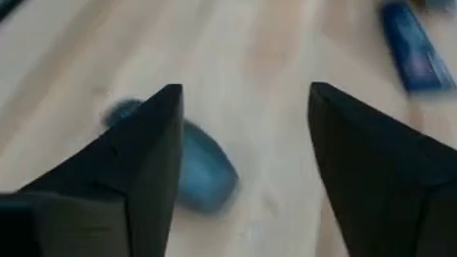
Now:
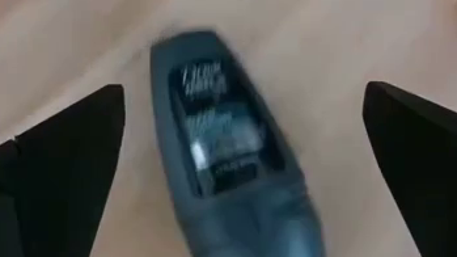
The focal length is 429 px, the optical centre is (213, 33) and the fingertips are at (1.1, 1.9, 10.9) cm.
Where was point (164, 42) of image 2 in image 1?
[115, 105]
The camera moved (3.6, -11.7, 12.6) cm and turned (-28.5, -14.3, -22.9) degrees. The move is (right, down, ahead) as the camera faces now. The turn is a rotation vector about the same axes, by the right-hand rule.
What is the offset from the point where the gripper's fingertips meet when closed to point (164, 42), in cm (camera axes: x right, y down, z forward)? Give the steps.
In image 1: (115, 105)
Lens distortion: small
Corrected for the turn = (115, 105) rotated by (28.5, 14.3, 22.9) degrees = (244, -133)
Shift in y = -133 - 42 = -175 px
Pixels from centre = -133 - 33 = -166 px
Depth = (focal length · move down - pixels from centre · move ahead) / shift = (429 · (-11.7) - (-166) · 12.6) / (-175) = (-5019.3 - (-2091.6)) / (-175) = -2927.7 / (-175) = 16.7 cm
Right of the camera = (x - centre x) · depth / focal length = (164 - 213) · 16.7 / 429 = -1.9 cm
Down from the camera = (y - centre y) · depth / focal length = (42 - 33) · 16.7 / 429 = 0.4 cm
From the fingertips = (right, down, depth) - fingertips = (-1.9, 0.4, 16.7) - (1.1, 1.9, 10.9) = (-3.0, -1.5, 5.8) cm
Would the fingertips close on that exact spot? no
